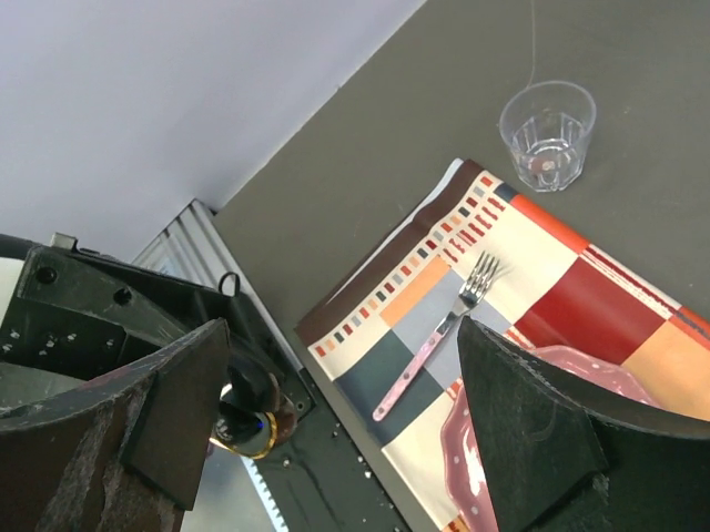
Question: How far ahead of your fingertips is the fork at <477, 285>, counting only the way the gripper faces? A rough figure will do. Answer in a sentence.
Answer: The forward offset of the fork at <477, 285> from the gripper's fingertips along the tool axis is 8 in.

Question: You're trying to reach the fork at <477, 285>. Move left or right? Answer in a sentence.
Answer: The side of the gripper that the fork at <477, 285> is on is the right.

